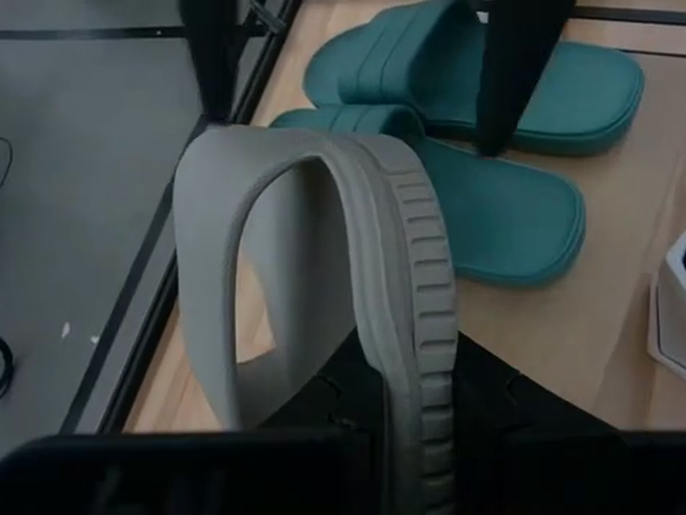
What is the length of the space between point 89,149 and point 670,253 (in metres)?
2.512

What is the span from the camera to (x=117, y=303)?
1.837 m

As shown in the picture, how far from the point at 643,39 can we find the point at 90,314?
2005 mm

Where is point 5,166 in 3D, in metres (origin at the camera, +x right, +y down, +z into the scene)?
(-1.770, -0.476, 2.476)

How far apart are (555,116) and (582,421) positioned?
0.964 ft

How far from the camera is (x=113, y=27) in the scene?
2.608 m

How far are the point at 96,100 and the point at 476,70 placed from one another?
256.8cm

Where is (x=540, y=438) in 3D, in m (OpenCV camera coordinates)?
(0.022, 0.020, 0.051)

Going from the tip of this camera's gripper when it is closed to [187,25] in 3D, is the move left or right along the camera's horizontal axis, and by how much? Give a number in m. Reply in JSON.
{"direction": "left", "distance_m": 0.050}

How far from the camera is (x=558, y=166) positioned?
31.5 cm

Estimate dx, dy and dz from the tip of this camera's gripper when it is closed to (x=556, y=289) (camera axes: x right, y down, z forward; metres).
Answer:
(0.125, 0.001, 0.186)

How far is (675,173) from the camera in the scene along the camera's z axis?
11.56 inches

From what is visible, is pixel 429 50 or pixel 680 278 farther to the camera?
pixel 429 50

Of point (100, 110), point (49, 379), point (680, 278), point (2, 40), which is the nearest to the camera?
point (680, 278)

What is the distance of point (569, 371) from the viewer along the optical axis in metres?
0.282

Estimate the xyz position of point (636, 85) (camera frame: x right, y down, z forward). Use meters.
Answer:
(0.191, -0.112, 0.293)

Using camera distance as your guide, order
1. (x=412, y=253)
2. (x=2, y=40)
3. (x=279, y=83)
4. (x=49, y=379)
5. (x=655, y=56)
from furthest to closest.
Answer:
(x=2, y=40) → (x=49, y=379) → (x=279, y=83) → (x=655, y=56) → (x=412, y=253)

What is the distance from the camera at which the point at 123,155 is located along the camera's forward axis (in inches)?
85.32

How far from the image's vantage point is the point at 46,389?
5.941 ft

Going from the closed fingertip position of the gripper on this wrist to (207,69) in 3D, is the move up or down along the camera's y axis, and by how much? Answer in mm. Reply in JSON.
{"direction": "up", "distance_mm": 64}

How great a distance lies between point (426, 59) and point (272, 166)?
0.247 m

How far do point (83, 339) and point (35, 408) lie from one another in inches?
12.16

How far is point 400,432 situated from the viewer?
7.7cm

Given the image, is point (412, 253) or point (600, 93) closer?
point (412, 253)

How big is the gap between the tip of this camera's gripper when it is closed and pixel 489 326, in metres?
0.216

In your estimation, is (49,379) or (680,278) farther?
(49,379)

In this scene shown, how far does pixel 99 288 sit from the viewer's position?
1909 mm
